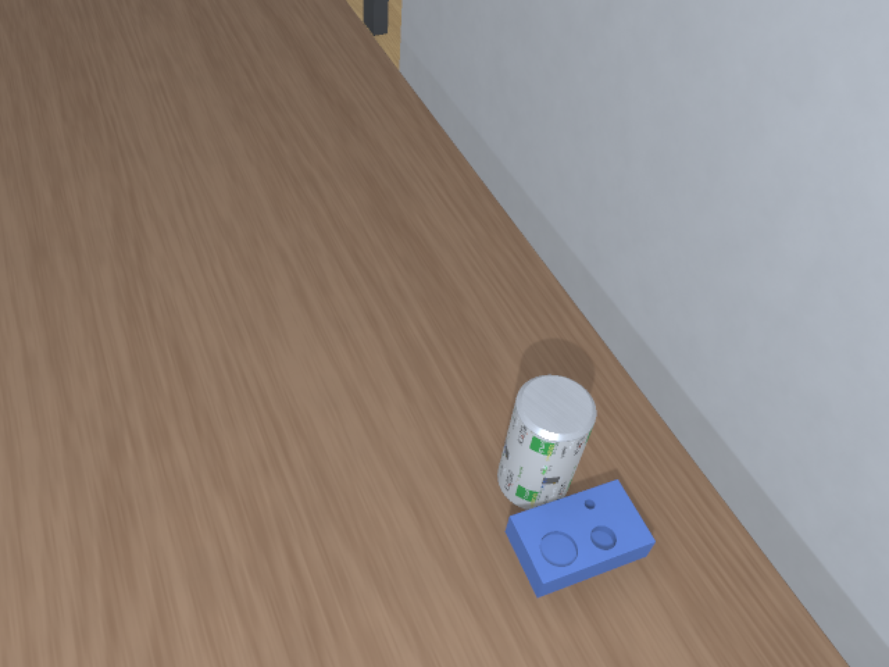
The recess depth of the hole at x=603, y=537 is 1.0 cm.
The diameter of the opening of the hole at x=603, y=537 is 2.2 cm.
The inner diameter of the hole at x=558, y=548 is 3.2 cm.
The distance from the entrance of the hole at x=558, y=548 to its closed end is 0.5 cm.
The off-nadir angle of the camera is 41°.
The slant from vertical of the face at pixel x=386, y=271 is 90°.
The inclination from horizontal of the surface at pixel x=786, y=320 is 90°.
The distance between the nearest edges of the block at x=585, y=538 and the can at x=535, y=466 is 0.5 cm.
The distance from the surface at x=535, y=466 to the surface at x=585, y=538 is 7.7 cm.
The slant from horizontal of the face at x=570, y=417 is 0°.
